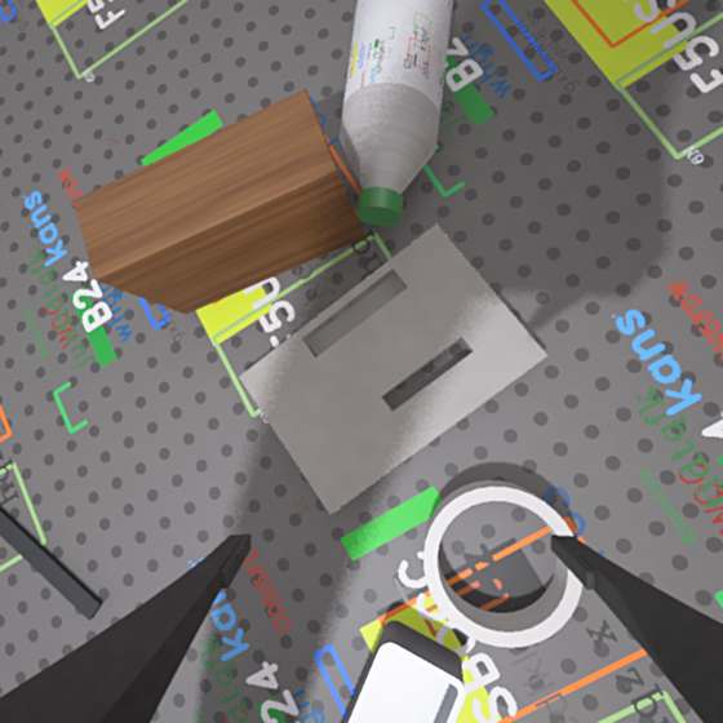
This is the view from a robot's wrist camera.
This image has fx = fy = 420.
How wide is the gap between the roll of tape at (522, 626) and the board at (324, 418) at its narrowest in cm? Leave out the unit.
3.6
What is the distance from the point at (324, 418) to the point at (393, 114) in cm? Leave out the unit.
19.8
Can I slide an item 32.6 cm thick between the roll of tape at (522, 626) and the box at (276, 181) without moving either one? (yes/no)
no
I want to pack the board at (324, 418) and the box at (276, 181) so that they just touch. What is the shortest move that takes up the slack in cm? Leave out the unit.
3.0
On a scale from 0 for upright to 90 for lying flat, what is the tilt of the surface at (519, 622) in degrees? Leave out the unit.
0
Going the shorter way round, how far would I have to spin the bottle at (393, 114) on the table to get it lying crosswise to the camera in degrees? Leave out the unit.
83
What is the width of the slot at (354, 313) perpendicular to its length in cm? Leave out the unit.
1.8
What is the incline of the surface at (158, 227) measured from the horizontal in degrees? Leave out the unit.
0
